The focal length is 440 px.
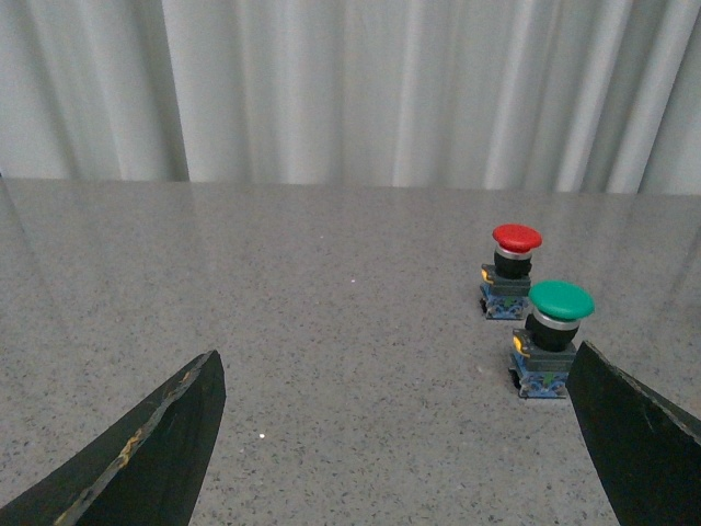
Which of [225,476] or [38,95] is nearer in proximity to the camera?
[225,476]

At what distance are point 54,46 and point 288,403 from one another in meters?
0.647

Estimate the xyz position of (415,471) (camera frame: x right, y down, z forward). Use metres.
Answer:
(0.037, 0.115, 0.247)

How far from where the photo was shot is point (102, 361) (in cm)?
32.4

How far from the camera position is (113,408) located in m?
0.285

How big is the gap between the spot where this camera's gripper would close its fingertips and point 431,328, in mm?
270

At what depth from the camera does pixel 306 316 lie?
1.240ft

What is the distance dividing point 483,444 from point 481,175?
19.54 inches

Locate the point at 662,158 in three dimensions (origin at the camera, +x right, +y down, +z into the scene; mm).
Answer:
(467, -166, 648)

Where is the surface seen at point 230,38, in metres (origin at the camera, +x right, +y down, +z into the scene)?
(-0.167, -0.321, 0.605)

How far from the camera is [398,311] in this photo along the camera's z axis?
0.384m

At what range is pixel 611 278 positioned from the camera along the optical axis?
44.0cm

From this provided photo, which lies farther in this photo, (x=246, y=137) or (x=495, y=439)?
(x=246, y=137)

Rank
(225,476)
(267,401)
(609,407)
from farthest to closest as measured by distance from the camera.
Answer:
(267,401), (225,476), (609,407)

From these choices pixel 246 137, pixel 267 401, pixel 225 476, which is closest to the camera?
pixel 225 476

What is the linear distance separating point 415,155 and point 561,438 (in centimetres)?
48.0

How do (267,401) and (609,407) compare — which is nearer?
(609,407)

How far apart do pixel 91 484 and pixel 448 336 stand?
0.316 meters

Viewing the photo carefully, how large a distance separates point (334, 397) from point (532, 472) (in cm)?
12.8

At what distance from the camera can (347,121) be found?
0.657 m

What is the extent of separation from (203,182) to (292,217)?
207 millimetres

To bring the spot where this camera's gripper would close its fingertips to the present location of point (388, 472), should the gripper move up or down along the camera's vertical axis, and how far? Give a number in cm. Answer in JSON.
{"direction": "down", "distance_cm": 9.4}

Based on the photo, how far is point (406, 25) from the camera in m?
0.574

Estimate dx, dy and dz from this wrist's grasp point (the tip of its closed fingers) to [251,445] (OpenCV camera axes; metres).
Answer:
(-0.068, 0.084, 0.160)

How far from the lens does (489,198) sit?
0.636m

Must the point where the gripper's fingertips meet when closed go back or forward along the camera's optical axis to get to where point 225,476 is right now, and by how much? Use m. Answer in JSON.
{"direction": "forward", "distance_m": 0.141}

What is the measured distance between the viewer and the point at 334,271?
44.5 cm
